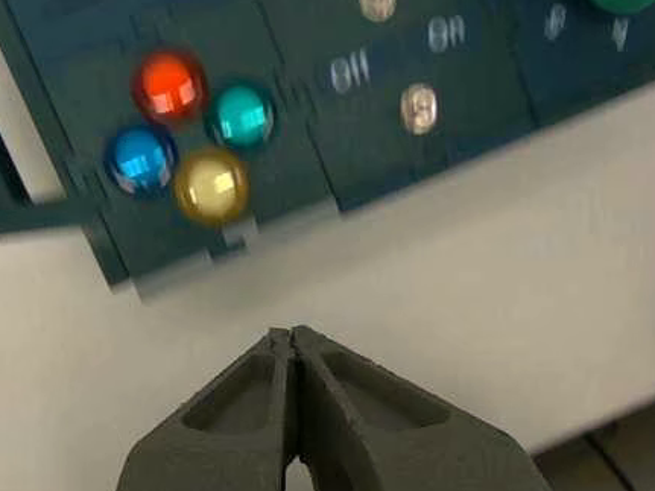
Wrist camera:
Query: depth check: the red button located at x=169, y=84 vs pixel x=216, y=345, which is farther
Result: Pixel x=216, y=345 is further.
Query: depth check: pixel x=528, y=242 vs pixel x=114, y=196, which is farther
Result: Pixel x=528, y=242 is further.
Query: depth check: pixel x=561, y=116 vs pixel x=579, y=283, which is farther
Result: Pixel x=579, y=283 is further.
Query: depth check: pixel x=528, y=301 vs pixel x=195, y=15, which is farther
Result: Pixel x=528, y=301 is further.
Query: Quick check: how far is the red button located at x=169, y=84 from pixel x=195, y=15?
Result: Roughly 0.033 m in a straight line.
